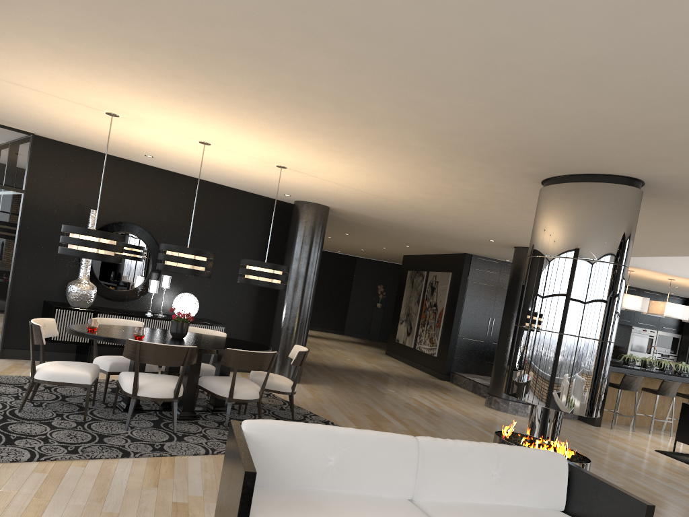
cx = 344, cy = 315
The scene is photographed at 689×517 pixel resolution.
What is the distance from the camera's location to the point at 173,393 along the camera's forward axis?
209 inches

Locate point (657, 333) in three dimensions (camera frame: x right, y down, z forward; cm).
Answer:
(731, 42, 1386)

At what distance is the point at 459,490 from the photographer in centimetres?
327

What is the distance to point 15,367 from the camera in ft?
22.5

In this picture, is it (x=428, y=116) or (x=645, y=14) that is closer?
(x=645, y=14)

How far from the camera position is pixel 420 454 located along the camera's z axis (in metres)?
3.24

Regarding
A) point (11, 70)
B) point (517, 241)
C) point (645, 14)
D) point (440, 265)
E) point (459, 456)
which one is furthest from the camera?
point (440, 265)

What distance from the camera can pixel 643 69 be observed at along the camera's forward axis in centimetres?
267

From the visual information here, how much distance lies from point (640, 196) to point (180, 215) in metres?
5.95

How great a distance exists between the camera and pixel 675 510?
18.6 feet

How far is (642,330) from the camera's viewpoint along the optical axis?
1376cm

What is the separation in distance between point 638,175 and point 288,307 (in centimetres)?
550

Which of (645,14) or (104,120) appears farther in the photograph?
(104,120)

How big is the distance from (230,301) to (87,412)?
3959 mm

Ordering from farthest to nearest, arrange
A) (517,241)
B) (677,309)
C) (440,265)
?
(440,265), (677,309), (517,241)

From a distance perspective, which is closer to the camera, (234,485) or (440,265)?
(234,485)

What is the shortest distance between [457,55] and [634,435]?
8.63 m

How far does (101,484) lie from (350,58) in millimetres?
3057

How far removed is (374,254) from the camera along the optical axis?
17.6 m

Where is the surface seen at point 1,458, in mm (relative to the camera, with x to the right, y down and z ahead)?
(-2320, 963, 4012)

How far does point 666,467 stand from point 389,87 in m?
6.54

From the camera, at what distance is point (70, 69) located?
4207mm

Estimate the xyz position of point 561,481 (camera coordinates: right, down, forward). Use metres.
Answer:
(1.26, 0.97, 3.45)
